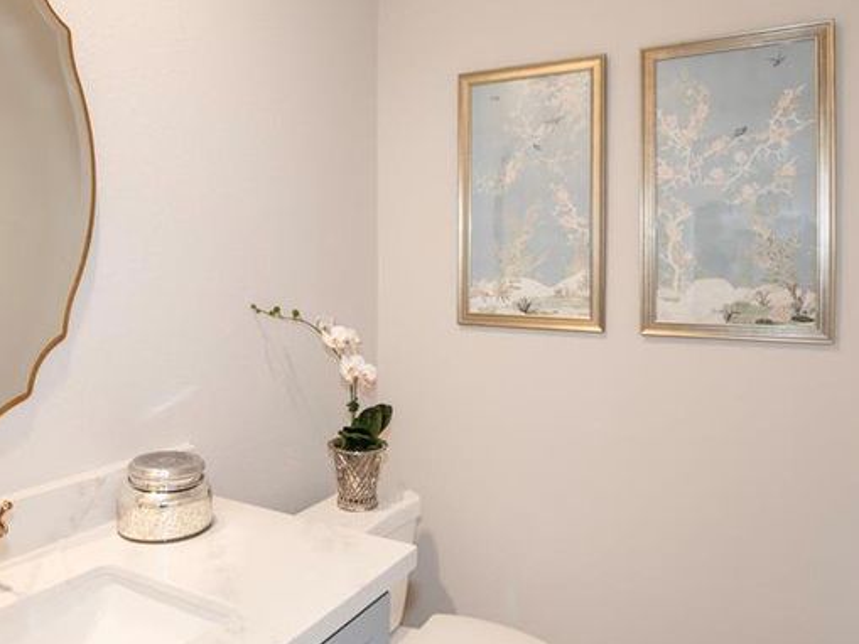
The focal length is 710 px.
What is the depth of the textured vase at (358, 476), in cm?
184.3
